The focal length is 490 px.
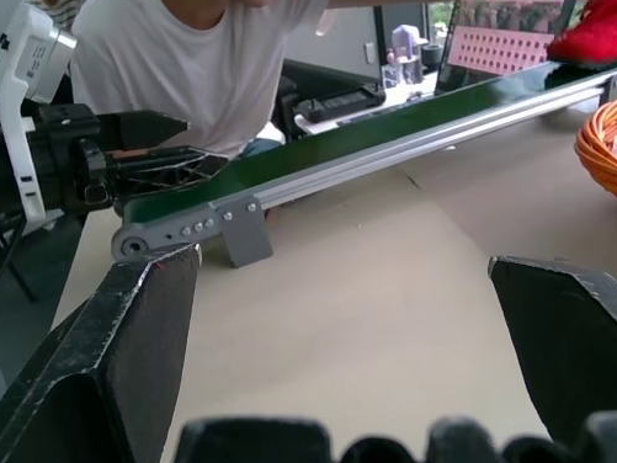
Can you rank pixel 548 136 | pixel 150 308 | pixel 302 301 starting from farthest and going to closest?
pixel 548 136 → pixel 302 301 → pixel 150 308

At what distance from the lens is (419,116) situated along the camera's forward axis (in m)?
0.490

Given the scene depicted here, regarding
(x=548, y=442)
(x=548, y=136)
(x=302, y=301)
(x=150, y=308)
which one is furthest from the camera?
(x=548, y=136)

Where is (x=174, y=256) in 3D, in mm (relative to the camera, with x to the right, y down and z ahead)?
(-25, 5, 89)

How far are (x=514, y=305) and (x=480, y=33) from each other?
1005 millimetres

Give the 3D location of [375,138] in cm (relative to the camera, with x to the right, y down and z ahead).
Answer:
(6.3, -8.8, 46.4)

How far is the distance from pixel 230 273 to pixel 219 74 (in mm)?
412

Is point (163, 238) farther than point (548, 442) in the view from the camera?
Yes

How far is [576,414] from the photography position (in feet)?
0.239

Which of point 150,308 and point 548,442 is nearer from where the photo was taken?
point 548,442

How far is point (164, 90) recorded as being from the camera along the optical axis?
2.335 ft

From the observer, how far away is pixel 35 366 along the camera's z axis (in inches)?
2.41

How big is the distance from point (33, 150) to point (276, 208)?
27.9cm

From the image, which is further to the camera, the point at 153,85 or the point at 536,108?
the point at 153,85

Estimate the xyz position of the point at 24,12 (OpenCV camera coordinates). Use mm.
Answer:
(-154, -118, 265)

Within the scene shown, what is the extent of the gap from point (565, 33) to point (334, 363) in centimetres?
46.2

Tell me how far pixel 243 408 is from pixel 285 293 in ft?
0.391

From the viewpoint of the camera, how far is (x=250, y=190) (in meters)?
0.422

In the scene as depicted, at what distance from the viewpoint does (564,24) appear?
2.521 ft

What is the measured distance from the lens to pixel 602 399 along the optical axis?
68 millimetres

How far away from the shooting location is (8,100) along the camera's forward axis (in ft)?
0.906

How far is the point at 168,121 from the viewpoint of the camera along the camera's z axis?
41.6 cm

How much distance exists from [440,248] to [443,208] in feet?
0.229
